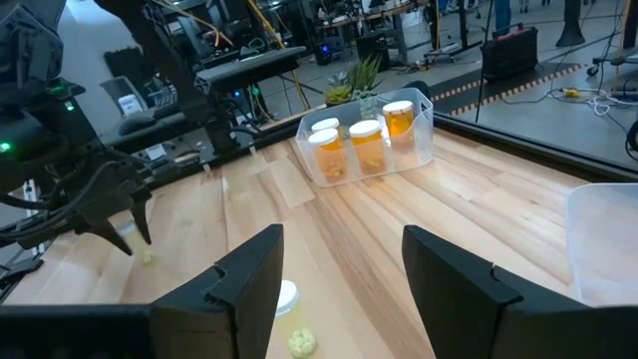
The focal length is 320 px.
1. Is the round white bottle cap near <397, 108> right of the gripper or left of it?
right
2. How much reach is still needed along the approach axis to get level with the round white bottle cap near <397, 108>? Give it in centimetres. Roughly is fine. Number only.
41
